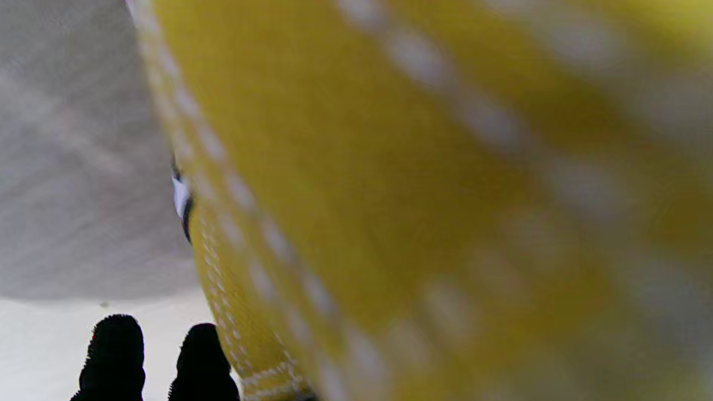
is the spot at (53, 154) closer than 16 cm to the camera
Yes.

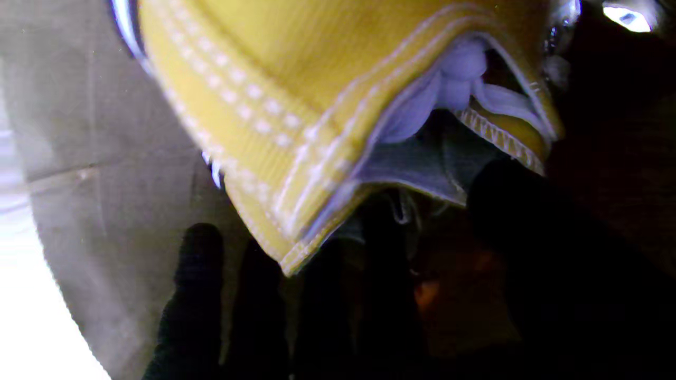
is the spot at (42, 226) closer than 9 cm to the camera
No.

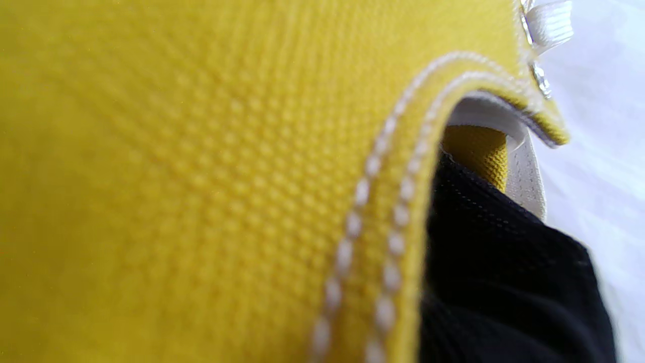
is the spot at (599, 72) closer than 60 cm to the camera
Yes.

